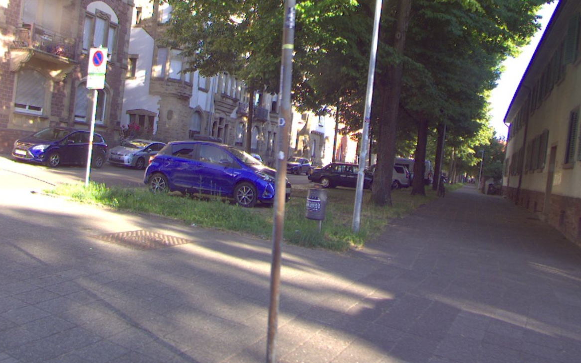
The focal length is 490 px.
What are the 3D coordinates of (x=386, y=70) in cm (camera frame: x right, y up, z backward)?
(275, 307, -1409)

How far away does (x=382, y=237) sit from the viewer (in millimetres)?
9220

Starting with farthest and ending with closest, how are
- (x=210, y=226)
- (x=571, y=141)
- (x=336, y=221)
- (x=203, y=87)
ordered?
(x=203, y=87) → (x=571, y=141) → (x=336, y=221) → (x=210, y=226)

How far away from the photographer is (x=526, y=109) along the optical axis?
28713 millimetres

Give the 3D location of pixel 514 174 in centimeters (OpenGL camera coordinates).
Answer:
(1439, 43, -3223)

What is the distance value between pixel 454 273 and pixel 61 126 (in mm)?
21915

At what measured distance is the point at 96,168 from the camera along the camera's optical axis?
2170 cm

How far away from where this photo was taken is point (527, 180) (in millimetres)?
23951

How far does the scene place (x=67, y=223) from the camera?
7.64m

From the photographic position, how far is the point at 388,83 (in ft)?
45.8

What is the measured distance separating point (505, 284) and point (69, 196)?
8516 mm

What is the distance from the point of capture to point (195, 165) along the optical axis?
1233cm

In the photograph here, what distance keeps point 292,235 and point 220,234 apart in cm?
118

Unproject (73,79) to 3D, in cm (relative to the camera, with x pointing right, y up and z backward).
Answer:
(-1101, 500, -2439)

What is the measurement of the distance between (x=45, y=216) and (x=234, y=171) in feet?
15.8

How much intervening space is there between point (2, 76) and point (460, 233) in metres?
19.3

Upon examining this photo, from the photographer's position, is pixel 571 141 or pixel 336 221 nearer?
pixel 336 221

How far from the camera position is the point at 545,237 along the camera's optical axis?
12099mm

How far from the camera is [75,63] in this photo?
22.5m

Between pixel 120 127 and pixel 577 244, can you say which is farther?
pixel 120 127

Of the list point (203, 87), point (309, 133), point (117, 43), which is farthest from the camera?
point (309, 133)

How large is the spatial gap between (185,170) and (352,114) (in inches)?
821

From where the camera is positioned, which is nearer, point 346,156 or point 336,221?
point 336,221
